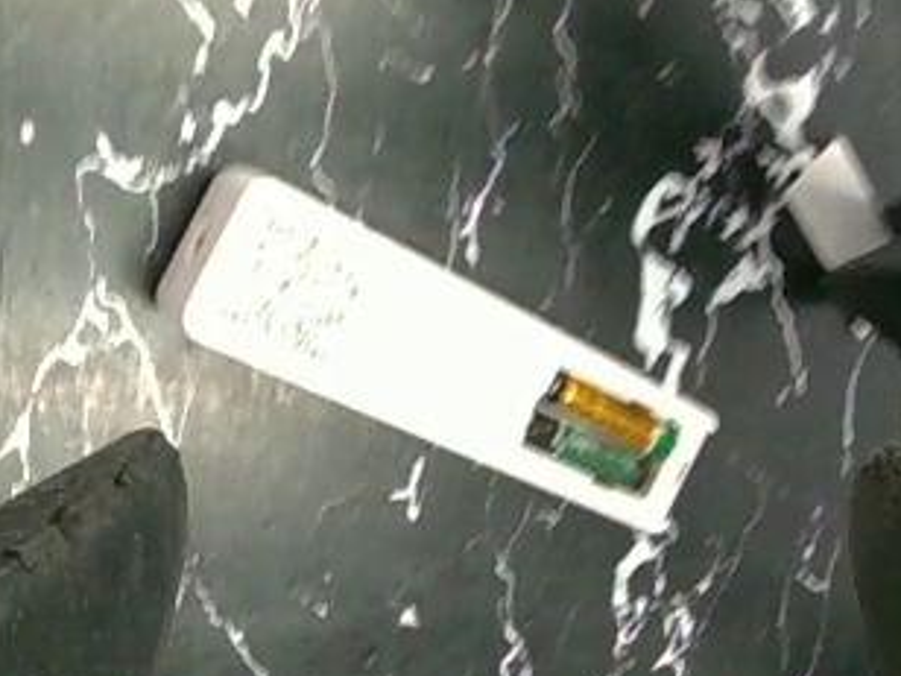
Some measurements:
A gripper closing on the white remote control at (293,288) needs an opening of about 4 cm.
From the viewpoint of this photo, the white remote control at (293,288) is 26 cm away.
